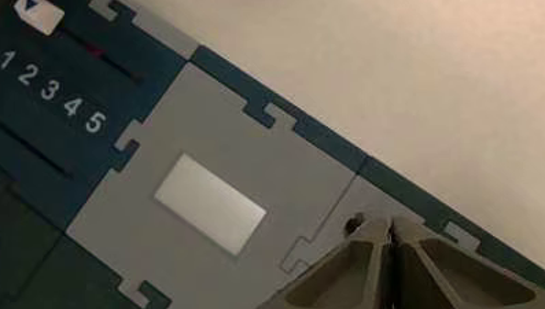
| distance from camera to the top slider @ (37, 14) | 12 in. |
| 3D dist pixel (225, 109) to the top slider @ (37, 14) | 4 in. |
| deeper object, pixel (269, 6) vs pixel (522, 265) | Pixel (269, 6). |
